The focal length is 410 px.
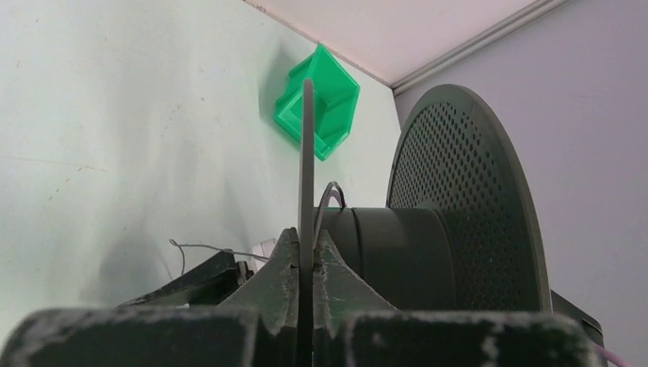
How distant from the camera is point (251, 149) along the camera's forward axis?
637 mm

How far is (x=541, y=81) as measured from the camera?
2.943 ft

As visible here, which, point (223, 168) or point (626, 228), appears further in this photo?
point (626, 228)

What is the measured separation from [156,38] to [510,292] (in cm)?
58.9

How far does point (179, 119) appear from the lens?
55.5 cm

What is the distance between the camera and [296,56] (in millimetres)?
814

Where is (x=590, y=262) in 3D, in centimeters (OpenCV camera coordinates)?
(50.5, 15.0, 77.5)

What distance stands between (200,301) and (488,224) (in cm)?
34.1

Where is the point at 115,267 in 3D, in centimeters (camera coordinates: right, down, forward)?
(-22.6, 9.1, 42.8)

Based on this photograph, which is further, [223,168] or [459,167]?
[223,168]

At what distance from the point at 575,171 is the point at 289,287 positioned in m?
0.890

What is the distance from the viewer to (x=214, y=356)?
32mm

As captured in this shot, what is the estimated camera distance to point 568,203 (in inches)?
32.24

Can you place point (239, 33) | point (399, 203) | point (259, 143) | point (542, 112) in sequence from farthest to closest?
point (542, 112) → point (239, 33) → point (259, 143) → point (399, 203)

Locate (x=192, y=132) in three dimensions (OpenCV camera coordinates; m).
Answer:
(-0.185, -0.072, 0.564)

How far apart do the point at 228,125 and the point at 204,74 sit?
86 mm

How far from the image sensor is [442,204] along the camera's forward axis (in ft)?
0.578

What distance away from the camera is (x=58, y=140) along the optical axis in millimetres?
430

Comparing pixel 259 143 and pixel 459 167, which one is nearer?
pixel 459 167

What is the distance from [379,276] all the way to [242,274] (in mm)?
258

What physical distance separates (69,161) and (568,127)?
0.885 metres

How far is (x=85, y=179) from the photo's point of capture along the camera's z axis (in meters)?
0.436

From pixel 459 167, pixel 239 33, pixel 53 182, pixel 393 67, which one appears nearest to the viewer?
pixel 459 167
